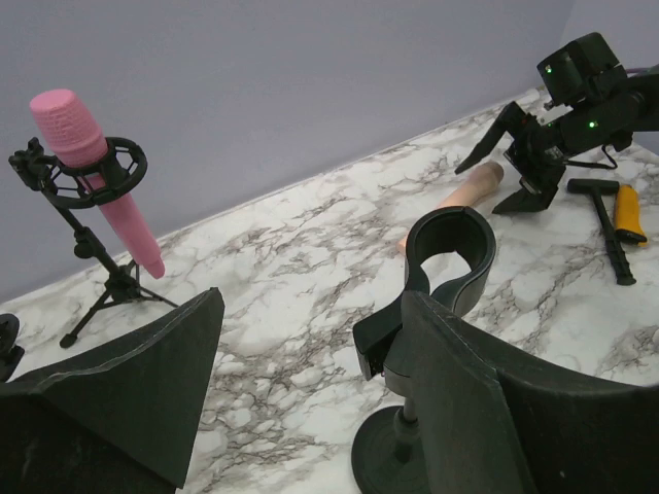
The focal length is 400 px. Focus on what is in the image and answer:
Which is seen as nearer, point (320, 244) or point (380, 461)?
point (380, 461)

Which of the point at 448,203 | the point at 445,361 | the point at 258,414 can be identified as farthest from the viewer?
the point at 448,203

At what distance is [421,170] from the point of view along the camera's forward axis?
736 millimetres

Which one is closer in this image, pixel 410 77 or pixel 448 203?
pixel 448 203

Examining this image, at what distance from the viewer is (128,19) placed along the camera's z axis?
18.31 inches

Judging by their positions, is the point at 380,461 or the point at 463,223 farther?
the point at 380,461

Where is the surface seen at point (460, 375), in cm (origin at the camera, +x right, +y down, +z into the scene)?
(2.7, 2.6, 8.5)

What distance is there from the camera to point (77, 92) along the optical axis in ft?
1.61

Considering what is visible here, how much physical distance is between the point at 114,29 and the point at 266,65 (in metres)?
0.19

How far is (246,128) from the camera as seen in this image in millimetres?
630

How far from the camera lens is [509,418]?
0.06 m

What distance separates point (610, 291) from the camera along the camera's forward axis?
0.55 metres

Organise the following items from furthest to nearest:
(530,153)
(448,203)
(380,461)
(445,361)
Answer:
(448,203) > (530,153) > (380,461) > (445,361)

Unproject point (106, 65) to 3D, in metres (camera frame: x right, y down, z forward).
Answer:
(-0.275, -0.228, 0.486)

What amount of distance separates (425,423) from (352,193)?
61.6 centimetres

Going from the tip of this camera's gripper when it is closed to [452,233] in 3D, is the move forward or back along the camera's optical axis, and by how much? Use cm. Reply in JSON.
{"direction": "forward", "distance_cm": 7.2}

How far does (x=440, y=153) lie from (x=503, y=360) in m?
0.73

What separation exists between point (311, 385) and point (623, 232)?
49.8 centimetres

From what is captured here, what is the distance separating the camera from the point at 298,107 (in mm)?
647

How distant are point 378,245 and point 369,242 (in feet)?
0.05

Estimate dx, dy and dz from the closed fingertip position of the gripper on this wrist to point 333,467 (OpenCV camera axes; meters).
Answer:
(0.007, 0.217, 0.289)

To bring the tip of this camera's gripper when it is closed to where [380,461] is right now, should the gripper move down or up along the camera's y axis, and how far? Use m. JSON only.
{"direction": "down", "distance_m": 0.203}

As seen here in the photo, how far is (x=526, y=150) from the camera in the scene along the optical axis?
0.56 m

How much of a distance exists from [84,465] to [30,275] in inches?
27.75

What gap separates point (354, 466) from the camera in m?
0.43

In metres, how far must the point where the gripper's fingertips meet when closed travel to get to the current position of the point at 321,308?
0.42

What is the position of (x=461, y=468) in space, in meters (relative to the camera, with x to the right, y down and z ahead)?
(0.027, 0.046, 0.085)
